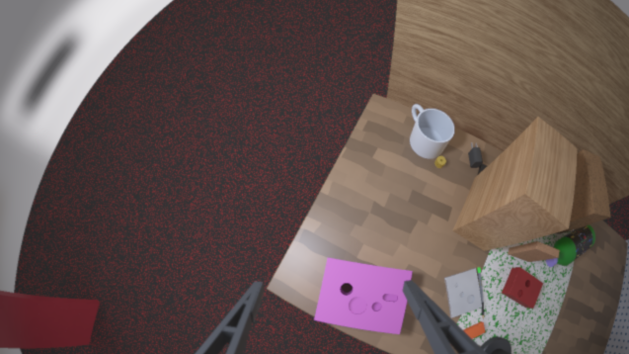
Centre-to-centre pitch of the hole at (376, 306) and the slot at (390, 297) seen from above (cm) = 2.9
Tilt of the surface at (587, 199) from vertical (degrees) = 2
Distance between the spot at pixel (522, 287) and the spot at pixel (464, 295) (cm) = 14.4
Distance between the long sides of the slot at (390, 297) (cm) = 1.3
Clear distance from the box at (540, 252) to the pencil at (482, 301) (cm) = 8.3
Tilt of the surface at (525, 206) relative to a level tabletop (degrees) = 90
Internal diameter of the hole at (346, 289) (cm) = 2.3
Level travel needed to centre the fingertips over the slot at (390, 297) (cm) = 8.8
